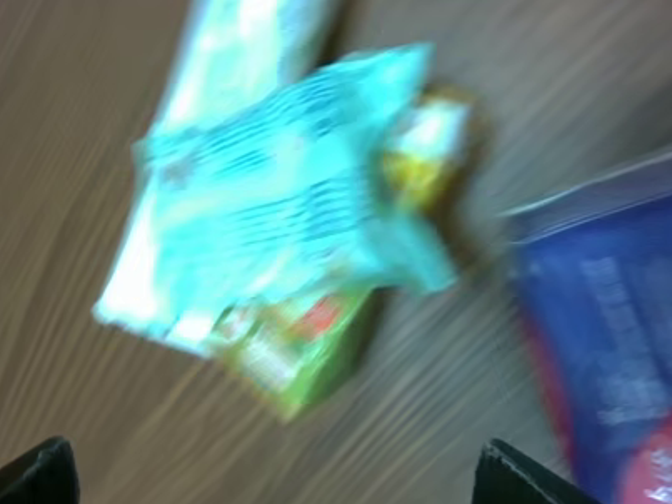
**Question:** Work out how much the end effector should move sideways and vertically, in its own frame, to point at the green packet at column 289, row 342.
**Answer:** Right 0.6 centimeters, then down 4.1 centimeters.

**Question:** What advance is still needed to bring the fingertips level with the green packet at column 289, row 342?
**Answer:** Approx. 11.0 centimeters.

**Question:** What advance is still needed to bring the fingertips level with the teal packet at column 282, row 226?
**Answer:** Approx. 11.0 centimeters.

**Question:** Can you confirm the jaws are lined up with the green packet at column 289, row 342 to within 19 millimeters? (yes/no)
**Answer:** No.

